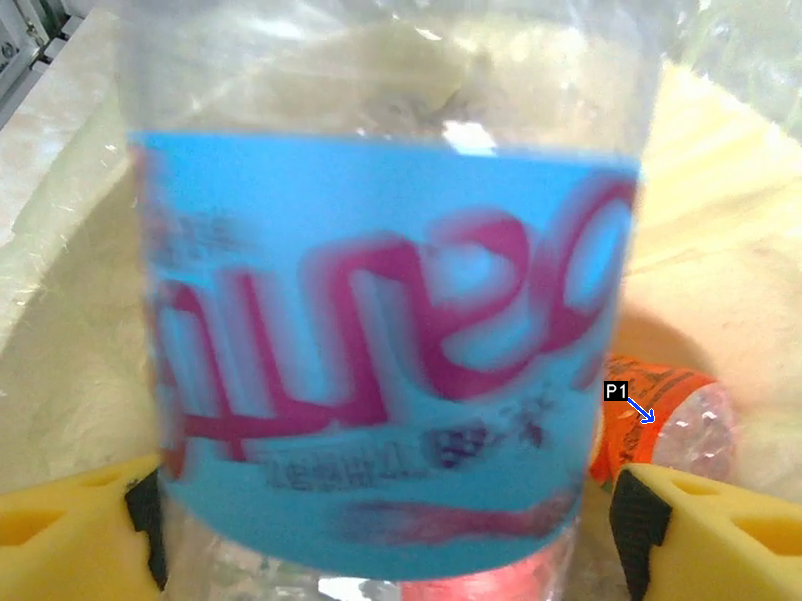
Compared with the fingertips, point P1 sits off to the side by 4.0 inches right.
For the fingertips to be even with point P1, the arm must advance 3.4 inches.
